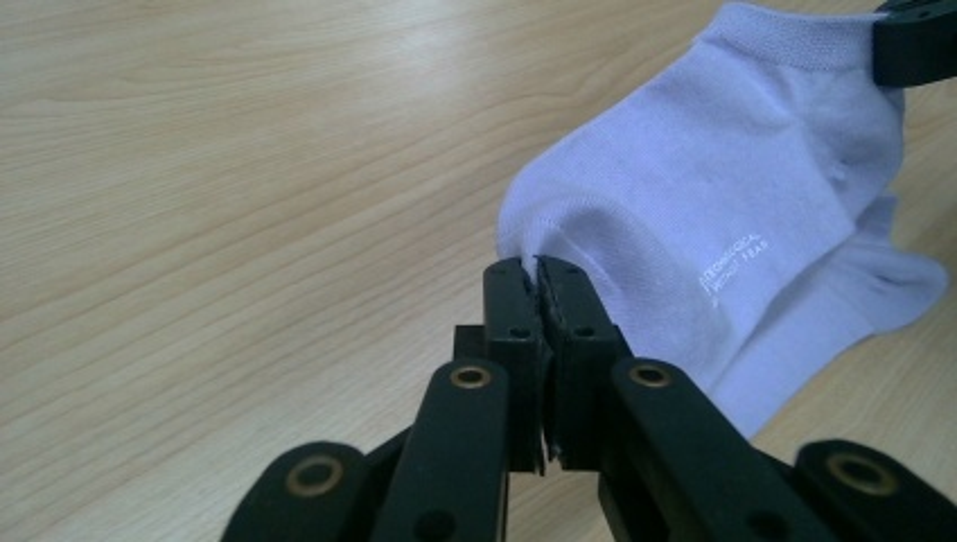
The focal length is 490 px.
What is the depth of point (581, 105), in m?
0.260
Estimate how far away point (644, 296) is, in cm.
11.0
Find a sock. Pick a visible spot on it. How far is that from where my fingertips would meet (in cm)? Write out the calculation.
Where the fingertips would meet: at (522, 280), depth ≈ 11.2 cm
Sock: at (709, 186), depth ≈ 14.6 cm
Ahead = object depth - fingertip depth = 14.6 - 11.2 = 3.4 cm
Right of the fingertips ≈ 5.9 cm
Down from the fingertips ≈ -2.7 cm
Straight-line distance = √(ahead² + right² + down²) = √(3.4² + 5.9² + (-2.7)²) = 7.3 cm
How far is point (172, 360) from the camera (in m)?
0.167
